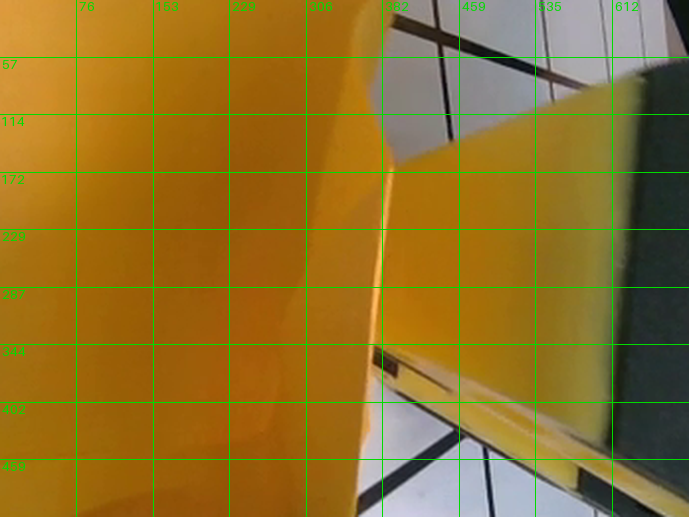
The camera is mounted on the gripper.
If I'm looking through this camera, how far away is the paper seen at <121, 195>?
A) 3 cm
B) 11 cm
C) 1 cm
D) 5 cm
B
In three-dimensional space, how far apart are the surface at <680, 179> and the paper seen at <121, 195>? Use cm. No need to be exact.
7 cm
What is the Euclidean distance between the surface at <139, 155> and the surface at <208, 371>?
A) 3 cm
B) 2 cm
A
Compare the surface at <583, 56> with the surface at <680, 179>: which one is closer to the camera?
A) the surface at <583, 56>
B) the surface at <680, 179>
B
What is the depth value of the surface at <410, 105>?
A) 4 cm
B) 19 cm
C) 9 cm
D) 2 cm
B
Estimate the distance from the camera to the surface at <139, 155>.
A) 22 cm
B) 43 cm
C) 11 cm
C
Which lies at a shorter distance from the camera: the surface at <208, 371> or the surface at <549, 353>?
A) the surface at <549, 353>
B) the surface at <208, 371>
A
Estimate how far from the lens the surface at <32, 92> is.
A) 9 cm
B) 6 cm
A
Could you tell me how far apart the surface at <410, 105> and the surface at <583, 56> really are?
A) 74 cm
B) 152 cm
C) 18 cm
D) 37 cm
C
